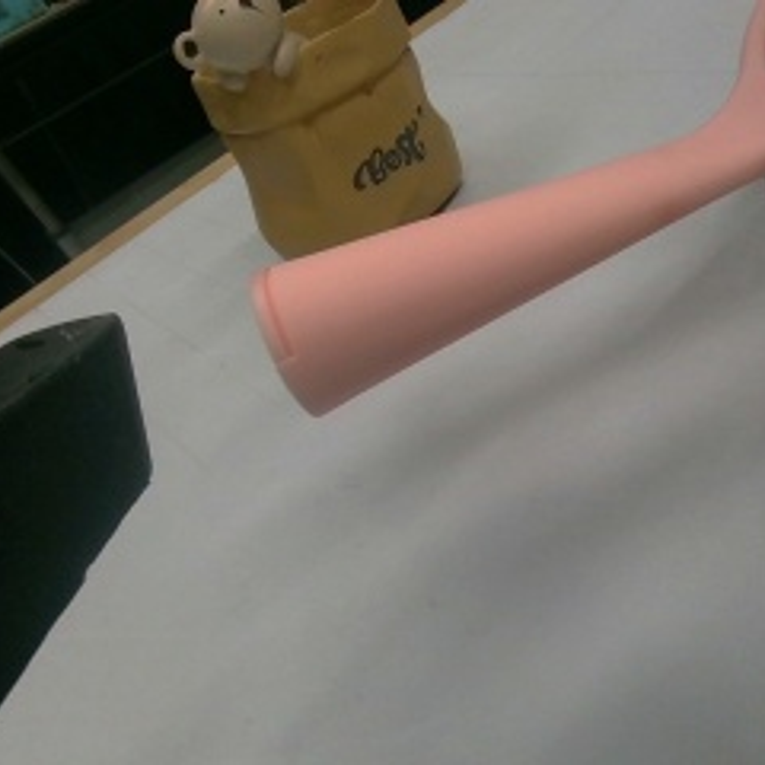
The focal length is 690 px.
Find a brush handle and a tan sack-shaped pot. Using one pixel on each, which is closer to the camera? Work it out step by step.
Brush handle: at (364, 304), depth ≈ 12.4 cm
Tan sack-shaped pot: at (336, 135), depth ≈ 22.7 cm
Comparison: 12.4 < 22.7
Answer: brush handle
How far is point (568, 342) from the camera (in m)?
0.19
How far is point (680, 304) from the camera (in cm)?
18.6
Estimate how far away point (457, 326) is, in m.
0.13
